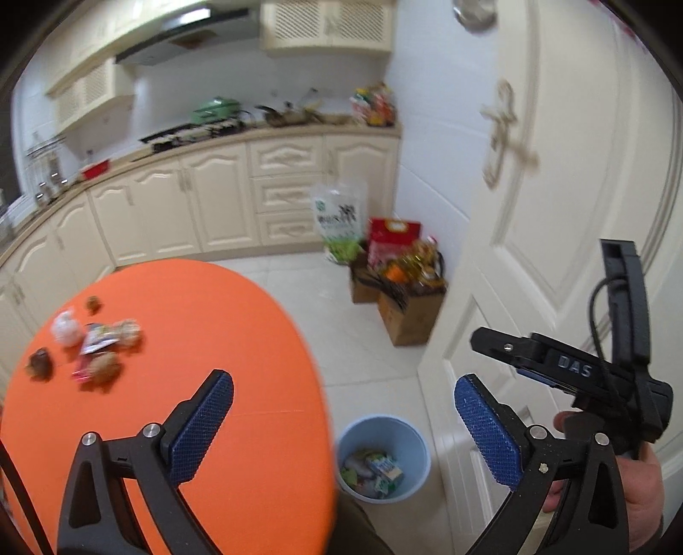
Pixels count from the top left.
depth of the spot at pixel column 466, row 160 About 2.6 ft from the camera.
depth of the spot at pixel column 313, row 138 About 4.2 ft from the camera.
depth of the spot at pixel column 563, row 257 About 1.1 ft from the camera.
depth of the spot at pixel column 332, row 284 About 5.0 ft from the camera.
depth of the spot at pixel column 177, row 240 About 5.0 ft from the camera.
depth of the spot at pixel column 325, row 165 About 4.6 ft from the camera.
